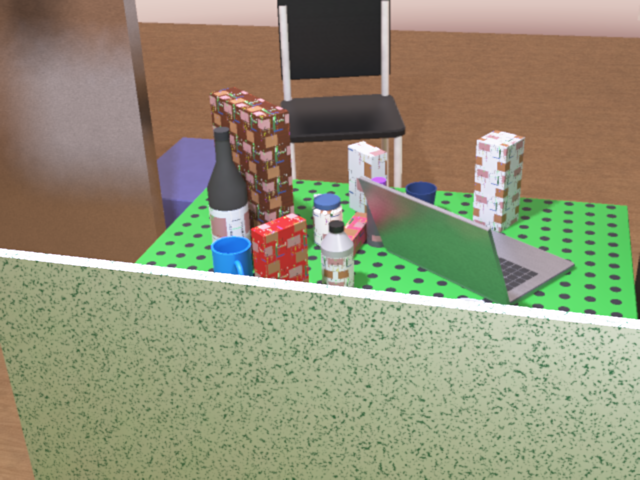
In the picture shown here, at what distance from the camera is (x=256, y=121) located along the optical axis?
159.0 centimetres

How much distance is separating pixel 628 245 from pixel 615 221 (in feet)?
0.366

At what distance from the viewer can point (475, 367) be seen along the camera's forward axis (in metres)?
1.139

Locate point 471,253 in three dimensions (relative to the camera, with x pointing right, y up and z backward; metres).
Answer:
(0.271, -0.024, -1.518)

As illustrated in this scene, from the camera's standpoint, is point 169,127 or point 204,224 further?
point 169,127

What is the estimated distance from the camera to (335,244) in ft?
5.156

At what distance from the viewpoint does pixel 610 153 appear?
12.775 ft

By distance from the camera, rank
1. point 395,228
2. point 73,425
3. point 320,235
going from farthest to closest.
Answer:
point 320,235
point 395,228
point 73,425

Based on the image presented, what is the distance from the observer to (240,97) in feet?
5.517

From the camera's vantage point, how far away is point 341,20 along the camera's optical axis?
10.391 ft

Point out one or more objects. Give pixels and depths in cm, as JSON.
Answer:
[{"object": "jar", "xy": [324, 214], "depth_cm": 175.1}, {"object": "bottle", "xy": [337, 257], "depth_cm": 157.6}]

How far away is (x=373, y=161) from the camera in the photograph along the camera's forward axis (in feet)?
6.032

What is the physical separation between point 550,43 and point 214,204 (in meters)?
4.504

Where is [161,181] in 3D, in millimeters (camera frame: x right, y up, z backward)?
(-591, 218, -3164)

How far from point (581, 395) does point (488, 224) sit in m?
0.764

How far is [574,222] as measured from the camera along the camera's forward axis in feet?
6.089

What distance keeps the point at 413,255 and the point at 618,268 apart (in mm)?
403

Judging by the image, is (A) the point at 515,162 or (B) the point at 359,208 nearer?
(A) the point at 515,162
